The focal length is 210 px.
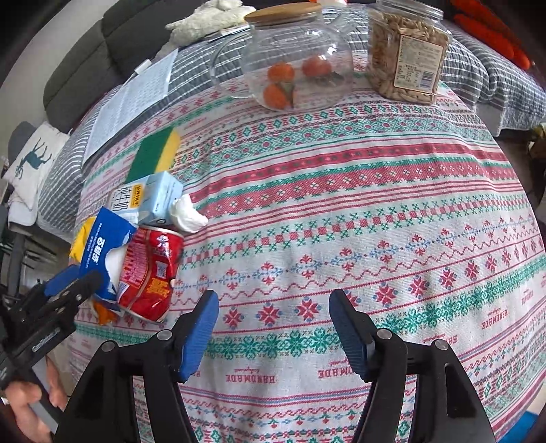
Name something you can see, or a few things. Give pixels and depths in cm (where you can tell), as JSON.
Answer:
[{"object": "table", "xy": [341, 211], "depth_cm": 16.0}, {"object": "labelled nut jar", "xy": [406, 50]}]

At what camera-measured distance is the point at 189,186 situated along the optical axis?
0.716ft

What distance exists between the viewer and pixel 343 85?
0.189m

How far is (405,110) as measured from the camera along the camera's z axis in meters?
0.179

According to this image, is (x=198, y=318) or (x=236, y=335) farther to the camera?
(x=236, y=335)

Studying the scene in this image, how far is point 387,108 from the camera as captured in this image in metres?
0.185

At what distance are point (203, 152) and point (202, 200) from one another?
0.072m

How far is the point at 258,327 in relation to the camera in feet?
0.479

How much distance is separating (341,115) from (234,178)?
0.137m

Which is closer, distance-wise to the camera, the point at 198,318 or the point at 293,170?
the point at 198,318

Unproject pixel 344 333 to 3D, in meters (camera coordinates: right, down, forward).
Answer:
(0.032, 0.043, 0.086)

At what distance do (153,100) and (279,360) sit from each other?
0.424 metres

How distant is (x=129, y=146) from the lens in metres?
0.296

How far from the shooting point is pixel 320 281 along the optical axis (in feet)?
0.482

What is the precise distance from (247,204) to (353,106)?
0.558 feet

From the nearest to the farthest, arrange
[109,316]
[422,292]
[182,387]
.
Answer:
[422,292], [182,387], [109,316]

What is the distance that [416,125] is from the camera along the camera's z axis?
16.9 centimetres

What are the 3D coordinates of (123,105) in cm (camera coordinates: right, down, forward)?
(-33.8, -30.0, 30.3)
